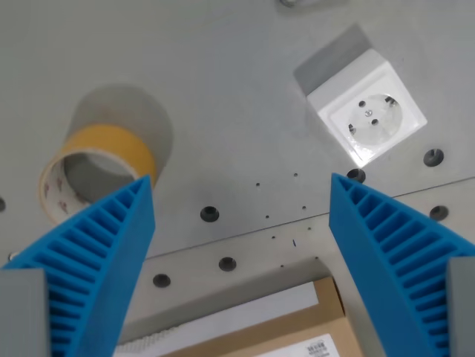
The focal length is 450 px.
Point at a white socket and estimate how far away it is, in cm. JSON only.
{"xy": [367, 108], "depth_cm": 35.2}
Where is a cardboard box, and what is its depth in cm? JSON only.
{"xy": [317, 330], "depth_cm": 41.5}
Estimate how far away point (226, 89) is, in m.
0.375
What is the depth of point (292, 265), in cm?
45.9
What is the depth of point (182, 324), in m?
0.490
